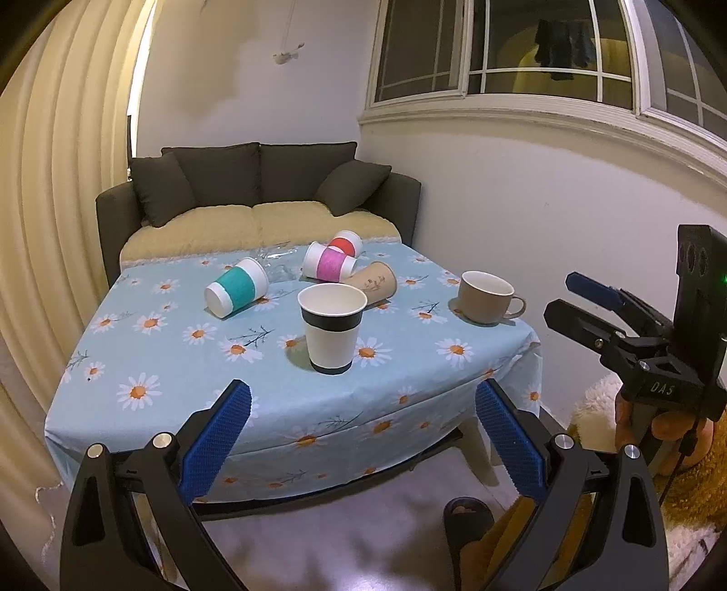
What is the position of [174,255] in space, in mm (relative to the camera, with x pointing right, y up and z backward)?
(-675, 173, -818)

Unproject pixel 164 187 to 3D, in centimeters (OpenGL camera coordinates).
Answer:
(-84.2, 49.3, -87.9)

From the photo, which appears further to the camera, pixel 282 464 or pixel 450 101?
pixel 450 101

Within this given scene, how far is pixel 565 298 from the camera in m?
0.655

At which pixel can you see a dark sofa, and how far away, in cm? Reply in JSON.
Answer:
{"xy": [255, 200], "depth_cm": 133.7}

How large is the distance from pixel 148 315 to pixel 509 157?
1.032 meters

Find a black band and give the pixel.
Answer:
[333,323]

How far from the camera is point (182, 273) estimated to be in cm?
52.1

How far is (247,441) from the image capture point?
261 millimetres

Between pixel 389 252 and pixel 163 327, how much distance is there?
58.4cm

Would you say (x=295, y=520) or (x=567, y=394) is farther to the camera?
(x=567, y=394)

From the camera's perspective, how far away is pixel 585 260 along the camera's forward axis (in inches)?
22.77

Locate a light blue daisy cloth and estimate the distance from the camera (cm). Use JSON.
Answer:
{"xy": [182, 364], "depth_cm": 30.1}

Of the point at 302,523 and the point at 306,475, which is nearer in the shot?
the point at 306,475

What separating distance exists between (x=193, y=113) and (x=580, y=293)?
5.891ft

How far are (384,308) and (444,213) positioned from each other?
0.744 meters

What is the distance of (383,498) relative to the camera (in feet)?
1.810

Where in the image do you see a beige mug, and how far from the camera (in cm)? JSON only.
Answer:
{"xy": [487, 298], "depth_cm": 43.6}

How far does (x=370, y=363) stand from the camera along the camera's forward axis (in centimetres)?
35.9

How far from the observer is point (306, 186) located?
1.384 meters

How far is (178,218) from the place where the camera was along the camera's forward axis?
3.119 ft
